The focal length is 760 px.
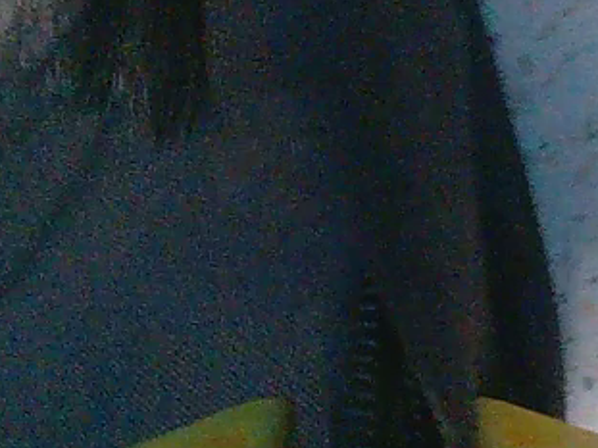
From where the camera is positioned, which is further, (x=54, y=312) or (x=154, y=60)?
(x=54, y=312)

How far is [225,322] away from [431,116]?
6.0 centimetres

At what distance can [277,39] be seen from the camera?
131mm

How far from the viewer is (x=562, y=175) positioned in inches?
4.64

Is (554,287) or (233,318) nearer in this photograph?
(554,287)

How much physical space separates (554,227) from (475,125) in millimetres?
21

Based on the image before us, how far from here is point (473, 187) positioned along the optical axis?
4.72 inches

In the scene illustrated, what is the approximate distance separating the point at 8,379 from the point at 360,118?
10.9cm

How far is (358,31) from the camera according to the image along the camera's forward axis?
4.82 inches

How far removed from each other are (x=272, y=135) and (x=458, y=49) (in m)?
0.038

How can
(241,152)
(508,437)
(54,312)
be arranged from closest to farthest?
(508,437), (241,152), (54,312)

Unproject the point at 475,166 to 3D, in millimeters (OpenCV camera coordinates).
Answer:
(29, -9, 120)

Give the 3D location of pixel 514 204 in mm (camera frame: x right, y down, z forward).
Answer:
(35, -3, 121)

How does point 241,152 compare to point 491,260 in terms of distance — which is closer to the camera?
point 491,260

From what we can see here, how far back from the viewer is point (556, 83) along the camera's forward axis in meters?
0.115

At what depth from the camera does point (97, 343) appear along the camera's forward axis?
16.8 cm

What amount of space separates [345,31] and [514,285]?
5.0 cm

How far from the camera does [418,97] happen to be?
120 mm

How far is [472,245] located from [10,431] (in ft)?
0.403

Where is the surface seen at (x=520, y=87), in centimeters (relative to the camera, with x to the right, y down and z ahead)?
(3.6, -2.2, 11.9)

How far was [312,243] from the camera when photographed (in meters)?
0.137

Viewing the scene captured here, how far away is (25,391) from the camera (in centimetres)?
18.0

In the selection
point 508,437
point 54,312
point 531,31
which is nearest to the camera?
point 508,437
